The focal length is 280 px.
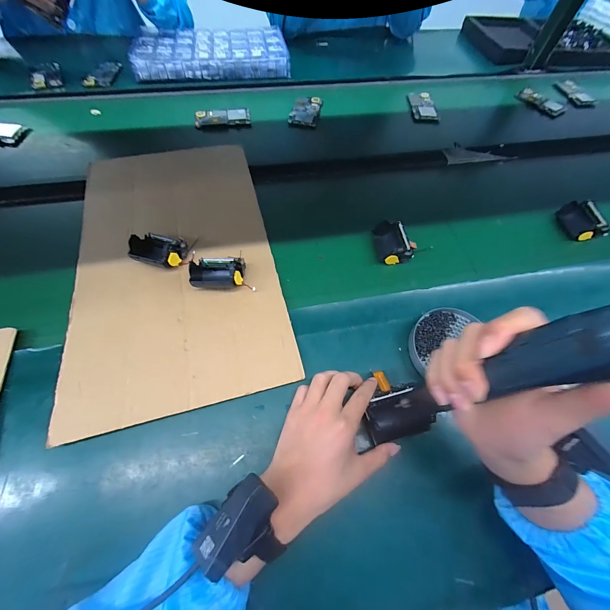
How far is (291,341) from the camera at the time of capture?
389mm

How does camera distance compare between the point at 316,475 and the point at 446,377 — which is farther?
the point at 316,475

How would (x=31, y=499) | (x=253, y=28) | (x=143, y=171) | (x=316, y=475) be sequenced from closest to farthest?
1. (x=316, y=475)
2. (x=31, y=499)
3. (x=143, y=171)
4. (x=253, y=28)

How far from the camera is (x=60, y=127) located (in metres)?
0.601

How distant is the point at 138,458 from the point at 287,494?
0.603 ft

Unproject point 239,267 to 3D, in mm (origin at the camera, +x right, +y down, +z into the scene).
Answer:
(-96, -55, 416)

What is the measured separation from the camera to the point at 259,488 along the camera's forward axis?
0.778 ft

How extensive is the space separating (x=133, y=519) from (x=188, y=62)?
2.971 ft

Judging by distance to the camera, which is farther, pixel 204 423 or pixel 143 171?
pixel 143 171

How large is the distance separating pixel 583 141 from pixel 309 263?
2.523 feet

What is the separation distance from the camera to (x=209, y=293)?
423 millimetres

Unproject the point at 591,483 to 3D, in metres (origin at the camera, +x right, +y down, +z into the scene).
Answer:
(0.254, 0.159, 0.251)

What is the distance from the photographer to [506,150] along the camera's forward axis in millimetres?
651

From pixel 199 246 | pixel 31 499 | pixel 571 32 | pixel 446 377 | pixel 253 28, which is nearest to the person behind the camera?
pixel 446 377

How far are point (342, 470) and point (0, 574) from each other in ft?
1.165

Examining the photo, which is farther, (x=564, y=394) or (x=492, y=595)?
(x=492, y=595)

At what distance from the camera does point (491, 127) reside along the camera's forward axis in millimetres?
971

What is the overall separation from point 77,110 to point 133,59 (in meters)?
0.176

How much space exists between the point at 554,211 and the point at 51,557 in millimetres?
890

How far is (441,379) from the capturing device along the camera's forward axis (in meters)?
0.225

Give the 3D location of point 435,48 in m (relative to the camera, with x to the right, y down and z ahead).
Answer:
(0.439, -0.866, 0.956)

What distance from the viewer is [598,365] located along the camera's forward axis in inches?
6.16

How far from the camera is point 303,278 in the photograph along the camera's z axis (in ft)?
1.501
